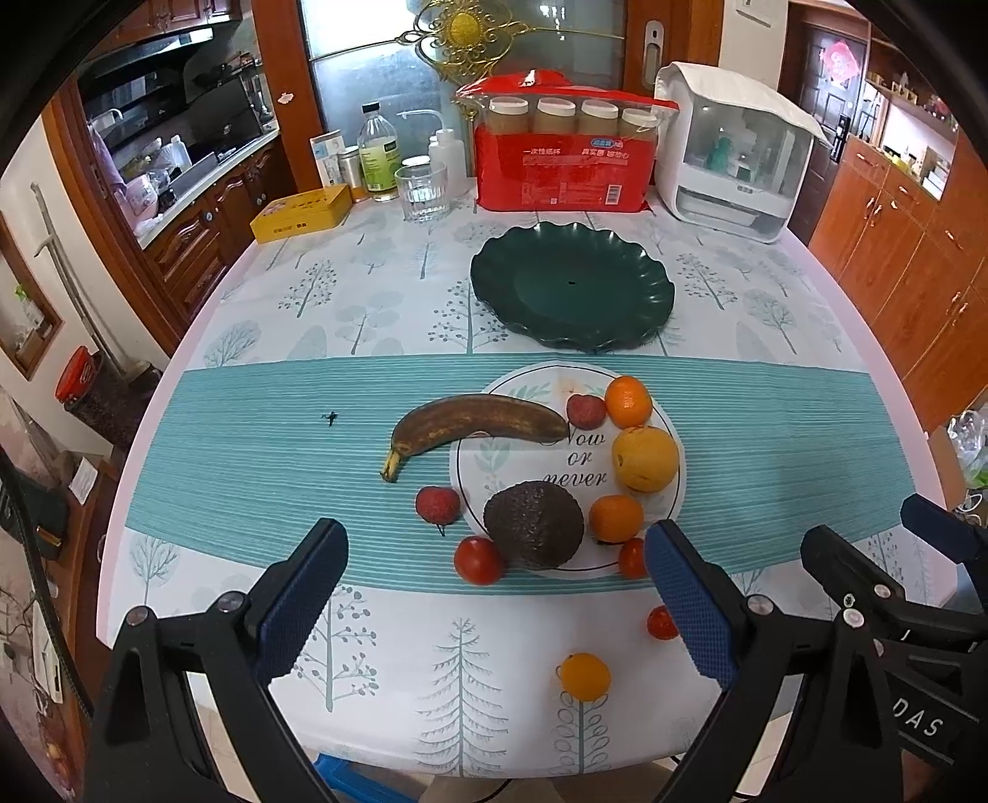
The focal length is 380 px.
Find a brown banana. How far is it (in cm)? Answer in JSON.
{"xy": [447, 419], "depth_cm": 30.2}
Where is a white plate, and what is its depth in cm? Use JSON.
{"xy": [485, 467], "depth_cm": 31.1}
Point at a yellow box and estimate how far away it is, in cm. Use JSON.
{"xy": [317, 210], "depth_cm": 53.4}
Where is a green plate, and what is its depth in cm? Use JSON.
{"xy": [574, 285], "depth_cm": 42.8}
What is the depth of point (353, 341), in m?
0.40
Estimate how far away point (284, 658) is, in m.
0.07
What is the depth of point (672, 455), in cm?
26.1
